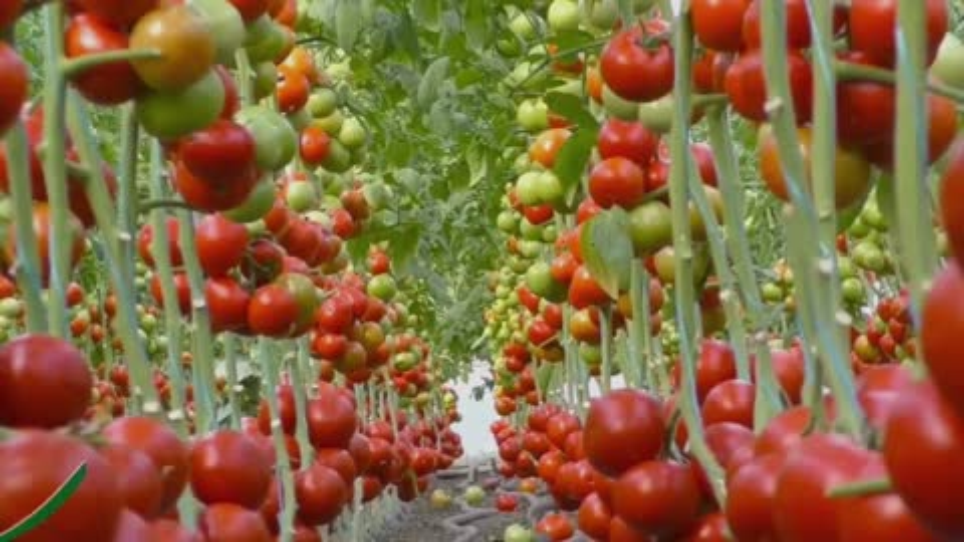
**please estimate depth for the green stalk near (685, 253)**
1.57 m

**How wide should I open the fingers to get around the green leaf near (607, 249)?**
0.05 m

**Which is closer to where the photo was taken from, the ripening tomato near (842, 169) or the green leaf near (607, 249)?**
the ripening tomato

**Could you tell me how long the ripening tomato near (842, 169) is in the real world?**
0.08 m

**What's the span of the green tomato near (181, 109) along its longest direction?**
0.06 m

